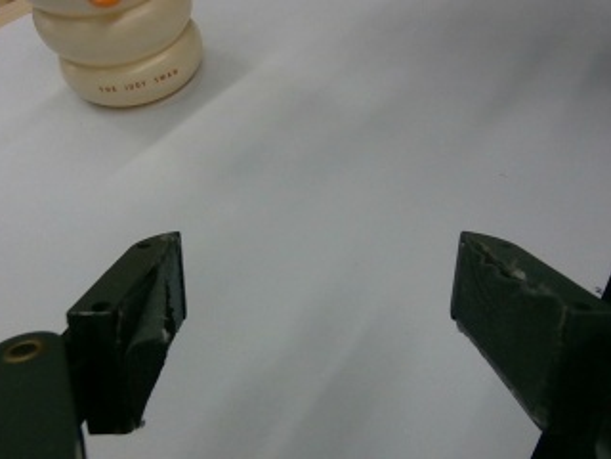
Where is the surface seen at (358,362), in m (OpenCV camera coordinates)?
(0.022, 0.057, 0.178)

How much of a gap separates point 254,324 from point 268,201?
0.242 ft

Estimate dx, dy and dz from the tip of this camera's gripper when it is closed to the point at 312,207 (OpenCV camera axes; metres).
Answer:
(-0.001, -0.020, 0.116)

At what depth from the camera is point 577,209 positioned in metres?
0.225

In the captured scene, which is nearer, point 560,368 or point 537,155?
point 560,368

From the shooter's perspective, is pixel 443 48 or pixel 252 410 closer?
pixel 252 410

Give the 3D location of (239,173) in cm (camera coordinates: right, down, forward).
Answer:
(-4.0, -3.4, 24.7)

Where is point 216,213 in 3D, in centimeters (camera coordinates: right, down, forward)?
(-5.0, -0.9, 23.0)

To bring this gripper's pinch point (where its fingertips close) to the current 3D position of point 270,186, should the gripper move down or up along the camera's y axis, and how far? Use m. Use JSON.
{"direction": "up", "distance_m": 0.032}

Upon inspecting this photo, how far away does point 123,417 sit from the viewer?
7.0 centimetres

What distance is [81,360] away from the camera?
0.222 feet

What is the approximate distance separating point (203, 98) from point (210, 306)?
0.542 ft

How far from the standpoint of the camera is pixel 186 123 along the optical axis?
0.277 m

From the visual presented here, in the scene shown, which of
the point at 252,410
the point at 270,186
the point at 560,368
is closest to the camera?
the point at 560,368

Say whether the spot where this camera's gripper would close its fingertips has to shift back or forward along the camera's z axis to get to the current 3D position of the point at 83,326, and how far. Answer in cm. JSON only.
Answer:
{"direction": "back", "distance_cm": 4.7}

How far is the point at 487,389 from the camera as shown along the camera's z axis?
17.1 cm

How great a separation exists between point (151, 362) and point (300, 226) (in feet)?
0.495

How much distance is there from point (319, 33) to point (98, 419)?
0.334 meters

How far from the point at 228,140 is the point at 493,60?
0.668 feet

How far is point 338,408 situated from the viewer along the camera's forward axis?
0.167 meters

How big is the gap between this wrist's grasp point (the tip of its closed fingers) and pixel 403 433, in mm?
92

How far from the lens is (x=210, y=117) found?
0.280 m

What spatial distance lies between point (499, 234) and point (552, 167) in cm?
6.4

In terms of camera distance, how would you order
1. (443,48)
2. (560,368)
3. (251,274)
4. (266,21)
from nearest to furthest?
(560,368)
(251,274)
(443,48)
(266,21)

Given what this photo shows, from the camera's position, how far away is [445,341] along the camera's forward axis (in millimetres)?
183

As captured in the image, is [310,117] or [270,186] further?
[310,117]

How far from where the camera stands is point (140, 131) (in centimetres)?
27.4
